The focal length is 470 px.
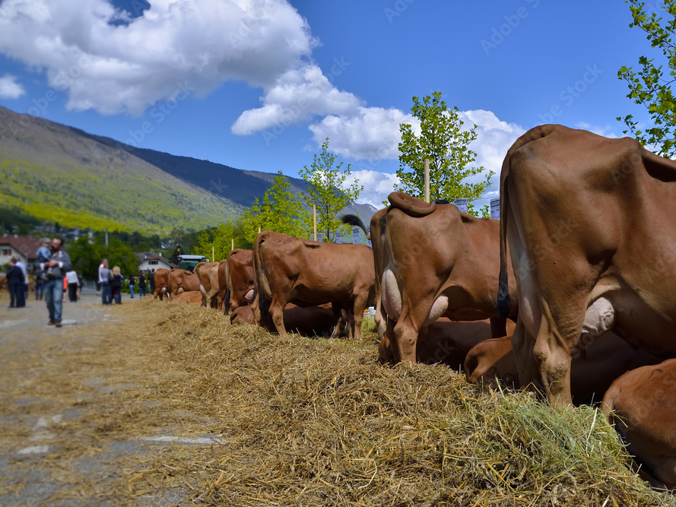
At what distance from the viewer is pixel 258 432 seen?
3799 mm

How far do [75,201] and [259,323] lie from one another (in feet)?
27.6

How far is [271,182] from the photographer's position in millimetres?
25067

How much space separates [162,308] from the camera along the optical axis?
16.7 metres

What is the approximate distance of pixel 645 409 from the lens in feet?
8.33

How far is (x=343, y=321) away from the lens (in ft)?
33.4

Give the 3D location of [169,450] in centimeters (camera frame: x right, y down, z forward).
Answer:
(-126, 148, 357)

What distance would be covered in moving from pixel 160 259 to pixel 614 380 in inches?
143

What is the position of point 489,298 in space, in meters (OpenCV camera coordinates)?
(1.73, 0.51, 5.33)

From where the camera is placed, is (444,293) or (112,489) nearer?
(112,489)

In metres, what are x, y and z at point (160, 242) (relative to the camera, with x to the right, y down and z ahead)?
(-1.13, -0.07, 3.03)

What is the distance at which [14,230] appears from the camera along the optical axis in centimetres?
203

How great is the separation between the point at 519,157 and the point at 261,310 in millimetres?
8153

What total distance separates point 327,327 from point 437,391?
6.74 metres

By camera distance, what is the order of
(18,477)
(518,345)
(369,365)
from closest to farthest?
(18,477)
(518,345)
(369,365)

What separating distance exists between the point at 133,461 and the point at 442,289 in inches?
133

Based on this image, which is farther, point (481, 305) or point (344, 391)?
point (481, 305)

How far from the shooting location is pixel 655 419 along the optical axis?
97.3 inches

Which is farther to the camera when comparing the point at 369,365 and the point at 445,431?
the point at 369,365

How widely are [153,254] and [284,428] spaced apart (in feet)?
5.59

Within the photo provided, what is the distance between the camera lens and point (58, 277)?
260 centimetres

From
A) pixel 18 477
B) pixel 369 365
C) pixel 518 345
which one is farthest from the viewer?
pixel 369 365

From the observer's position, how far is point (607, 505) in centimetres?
217
